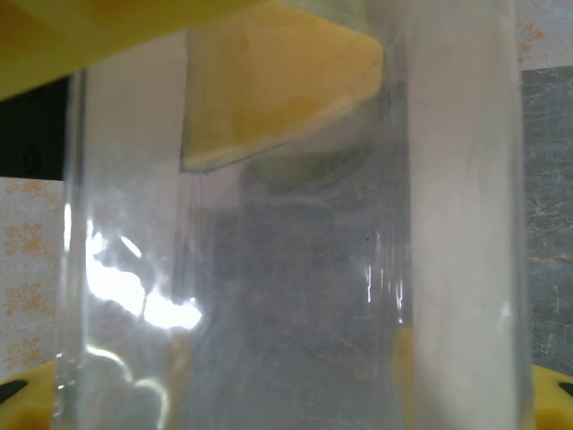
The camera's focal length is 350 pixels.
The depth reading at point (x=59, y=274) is 56.0cm.
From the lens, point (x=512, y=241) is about 29.8cm away.
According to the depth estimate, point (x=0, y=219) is 49.9cm from the camera.
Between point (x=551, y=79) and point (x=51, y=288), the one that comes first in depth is point (x=551, y=79).
